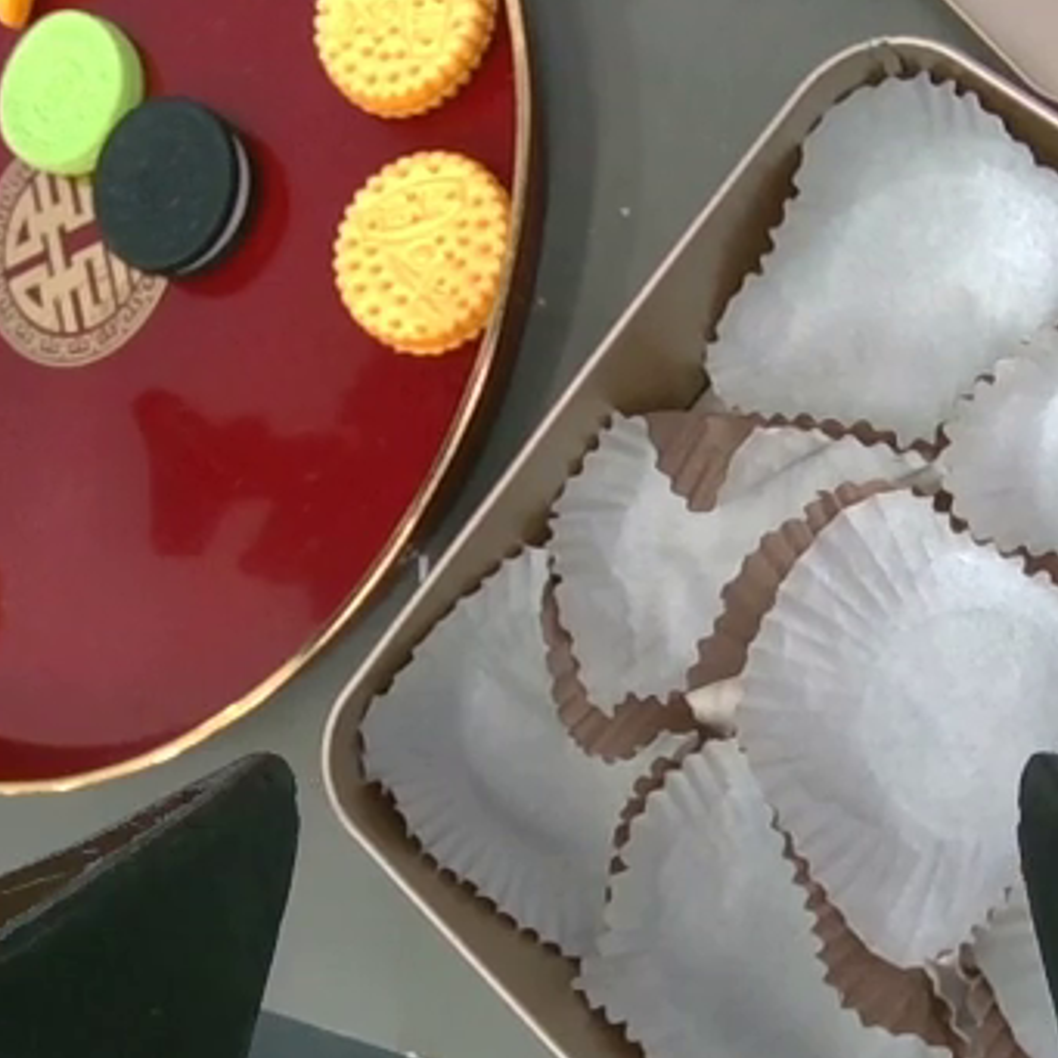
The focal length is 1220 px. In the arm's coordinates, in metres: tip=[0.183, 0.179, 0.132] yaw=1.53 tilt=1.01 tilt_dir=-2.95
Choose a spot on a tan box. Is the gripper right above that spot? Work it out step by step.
Tan box: pixel (640, 370)
Going straight down, the gripper lands at: (833, 762)
Gap right in the image ~ -0.034 m
Gap up in the image ~ 0.080 m
Image right, in the arm's axes = (cos(yaw), sin(yaw)) = (cos(1.53), sin(1.53)) = (0.041, 0.999)
Image up, in the arm's axes = (-sin(yaw), cos(yaw)) = (-0.999, 0.041)
Move = gap right * image right + gap up * image up = -0.034 * (0.041, 0.999) + 0.080 * (-0.999, 0.041) = (-0.081, -0.031) m
Target = tip + move = (0.183, 0.179) + (-0.081, -0.031) = (0.102, 0.148) m
Distance to move = sqrt((-0.081)**2 + (-0.031)**2) = 0.087 m
Lined up (within 0.02 m)? 0.087 >= 0.02, so no
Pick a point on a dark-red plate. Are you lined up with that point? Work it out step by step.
Dark-red plate: pixel (184, 479)
Going straight down, the gripper lands at: (833, 762)
Gap right in the image ~ -0.175 m
Gap up in the image ~ 0.072 m
Image right, in the arm's axes = (cos(yaw), sin(yaw)) = (cos(1.53), sin(1.53)) = (0.041, 0.999)
Image up, in the arm's axes = (-sin(yaw), cos(yaw)) = (-0.999, 0.041)
Move = gap right * image right + gap up * image up = -0.175 * (0.041, 0.999) + 0.072 * (-0.999, 0.041) = (-0.079, -0.172) m
Target = tip + move = (0.183, 0.179) + (-0.079, -0.172) = (0.104, 0.007) m
Distance to move = sqrt((-0.079)**2 + (-0.172)**2) = 0.189 m
Lined up (within 0.02 m)? 0.189 >= 0.02, so no
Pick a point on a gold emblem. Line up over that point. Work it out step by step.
Gold emblem: pixel (60, 296)
Going straight down, the gripper lands at: (833, 762)
Gap right in the image ~ -0.218 m
Gap up in the image ~ 0.126 m
Image right, in the arm's axes = (cos(yaw), sin(yaw)) = (cos(1.53), sin(1.53)) = (0.041, 0.999)
Image up, in the arm's axes = (-sin(yaw), cos(yaw)) = (-0.999, 0.041)
Move = gap right * image right + gap up * image up = -0.218 * (0.041, 0.999) + 0.126 * (-0.999, 0.041) = (-0.135, -0.213) m
Target = tip + move = (0.183, 0.179) + (-0.135, -0.213) = (0.048, -0.034) m
Distance to move = sqrt((-0.135)**2 + (-0.213)**2) = 0.252 m
Lined up to begin with (within 0.02 m)? 0.252 >= 0.02, so no
